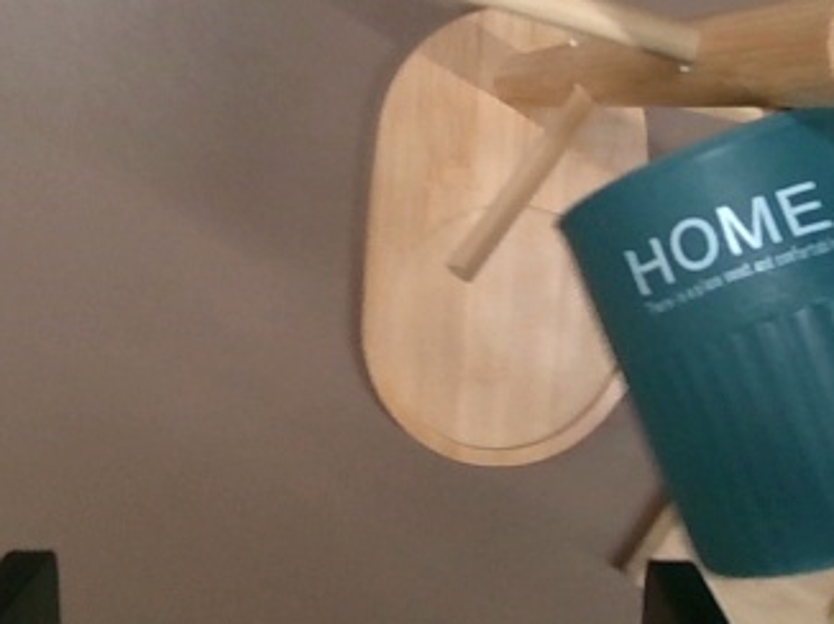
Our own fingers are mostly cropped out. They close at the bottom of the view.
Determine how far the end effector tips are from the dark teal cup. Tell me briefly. Something like 112 mm.
